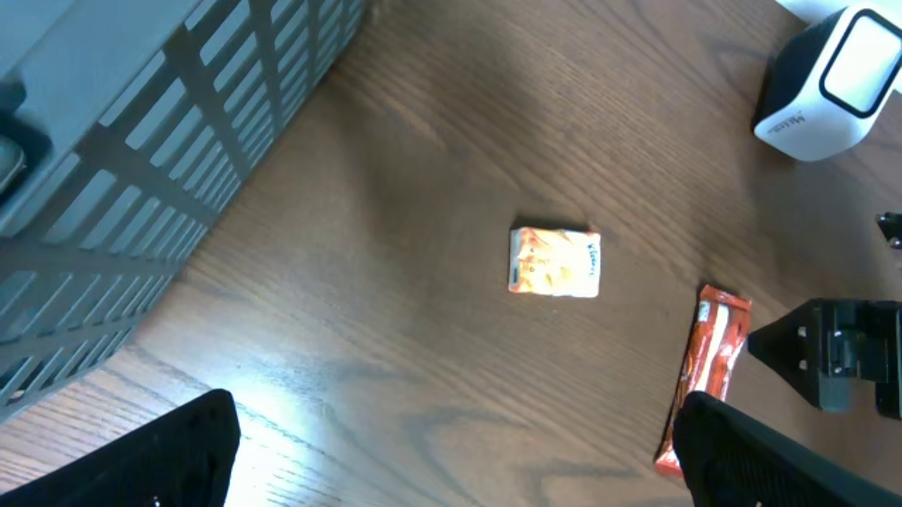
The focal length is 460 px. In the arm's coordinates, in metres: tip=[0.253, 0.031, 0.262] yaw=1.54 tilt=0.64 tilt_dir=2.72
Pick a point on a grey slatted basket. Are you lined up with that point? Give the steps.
Grey slatted basket: at (102, 238)
Spot straight below the gripper: (355, 341)
Error right in the image: about -0.110 m
Error up in the image: about 0.050 m
Image right, in the arm's axes = (cos(yaw), sin(yaw)) = (cos(1.54), sin(1.54)) = (0.031, 1.000)
Image up, in the arm's axes = (-sin(yaw), cos(yaw)) = (-1.000, 0.031)
Move = error right * image right + error up * image up = -0.110 * (0.031, 1.000) + 0.050 * (-1.000, 0.031) = (-0.053, -0.108) m
Target = tip + move = (0.253, 0.031) + (-0.053, -0.108) = (0.200, -0.077) m
Distance to move = sqrt((-0.053)^2 + (-0.108)^2) = 0.120 m
Lined up (within 0.02 m)? 0.120 >= 0.02, so no
